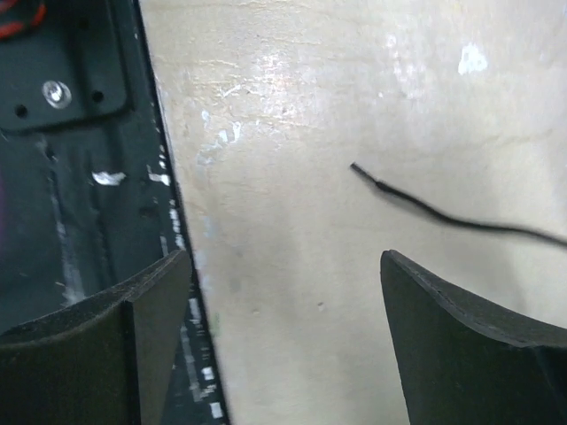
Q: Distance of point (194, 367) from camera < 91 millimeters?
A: no
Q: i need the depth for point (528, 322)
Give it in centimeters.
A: 7.9
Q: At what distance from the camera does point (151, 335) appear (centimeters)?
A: 10.7
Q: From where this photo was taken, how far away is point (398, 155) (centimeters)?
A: 22.0
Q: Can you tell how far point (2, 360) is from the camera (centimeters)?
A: 5.2
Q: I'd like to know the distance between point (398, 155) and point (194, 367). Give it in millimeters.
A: 165
